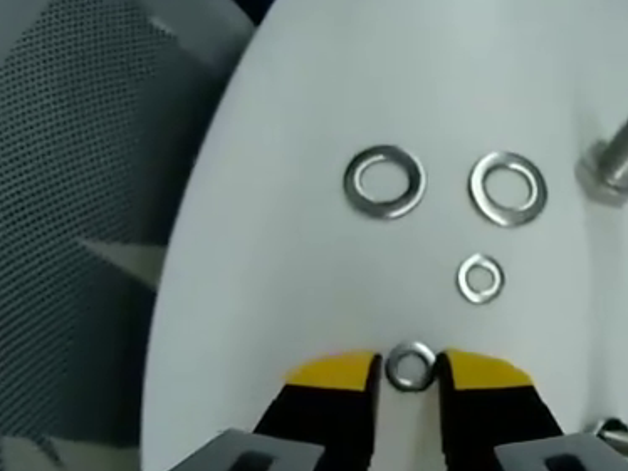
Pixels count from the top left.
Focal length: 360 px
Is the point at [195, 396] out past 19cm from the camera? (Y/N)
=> N
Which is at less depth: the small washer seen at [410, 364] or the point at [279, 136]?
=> small washer seen at [410, 364]
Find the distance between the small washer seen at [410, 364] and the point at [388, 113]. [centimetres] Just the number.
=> 11.7
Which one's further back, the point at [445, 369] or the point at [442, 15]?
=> point at [442, 15]
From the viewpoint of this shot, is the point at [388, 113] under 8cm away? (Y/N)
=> N
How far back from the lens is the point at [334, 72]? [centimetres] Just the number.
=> 18.4
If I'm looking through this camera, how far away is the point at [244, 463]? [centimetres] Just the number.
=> 5.9
